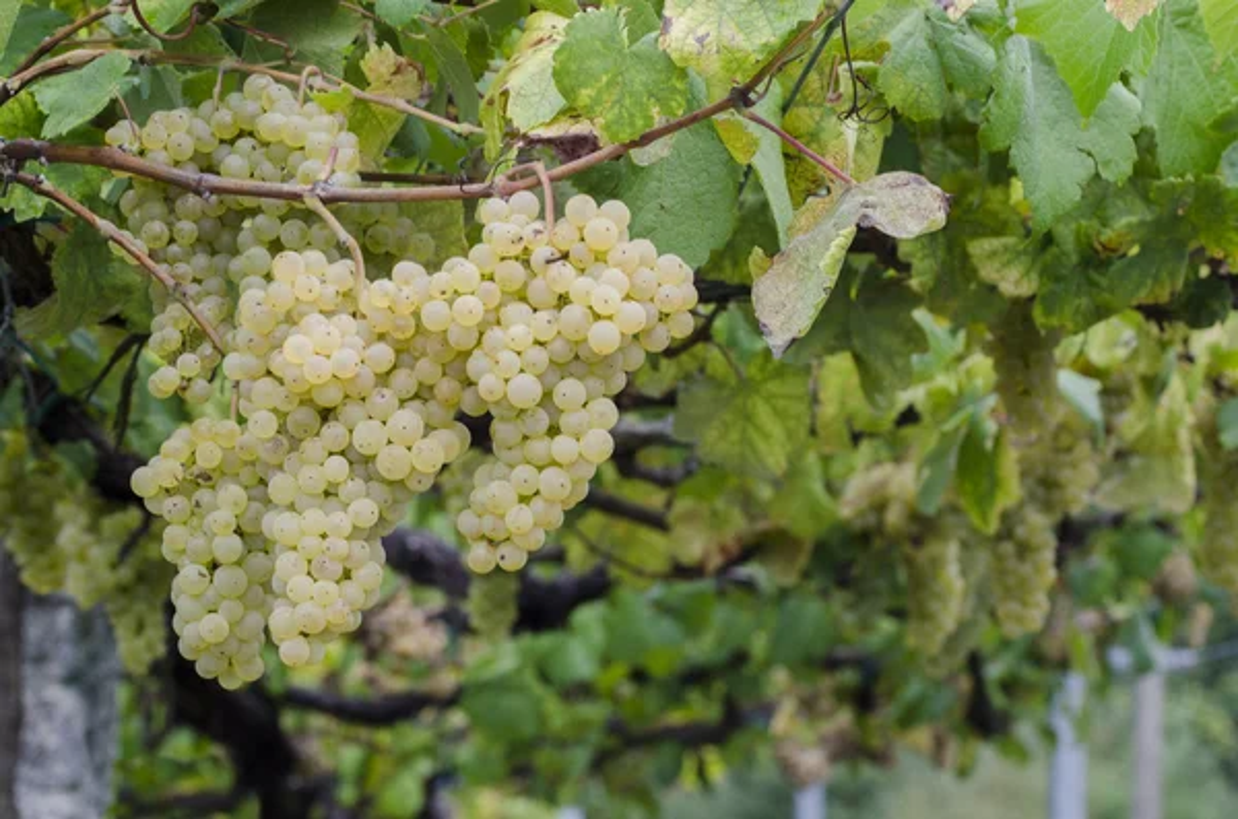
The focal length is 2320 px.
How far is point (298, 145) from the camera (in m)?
1.055
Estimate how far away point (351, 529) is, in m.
0.978
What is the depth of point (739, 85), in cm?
100.0
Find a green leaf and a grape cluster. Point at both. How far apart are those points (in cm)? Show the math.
Green leaf: pixel (830, 246), depth ≈ 98.8 cm
Grape cluster: pixel (364, 374), depth ≈ 97.3 cm
Difference in the image plane ≈ 20.4 cm
Depth difference = 98.8 − 97.3 = 1.5 cm
Total distance = √(difference in the image plane² + depth difference²) = √(20.4² + 1.5²) = 20.5 cm
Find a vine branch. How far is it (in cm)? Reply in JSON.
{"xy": [122, 244], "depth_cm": 101.4}
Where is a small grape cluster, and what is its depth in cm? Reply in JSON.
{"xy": [238, 219], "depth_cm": 109.5}
